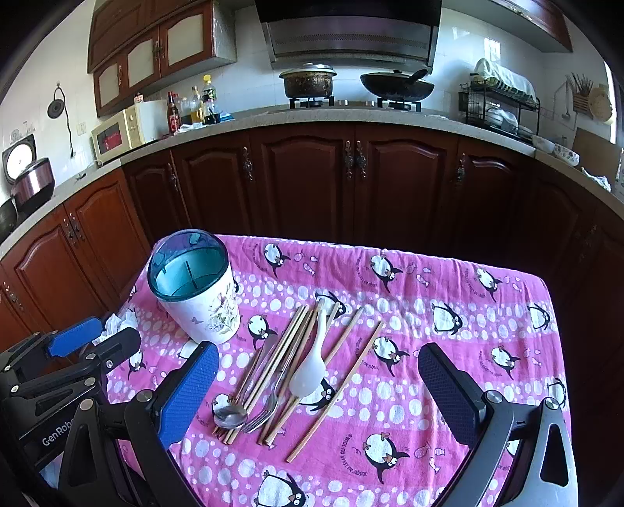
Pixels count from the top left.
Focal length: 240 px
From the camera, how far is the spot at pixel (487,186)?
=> 29.5 inches.
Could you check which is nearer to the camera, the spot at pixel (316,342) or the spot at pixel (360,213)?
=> The spot at pixel (316,342).
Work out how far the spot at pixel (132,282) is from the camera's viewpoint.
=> 43.3 inches.
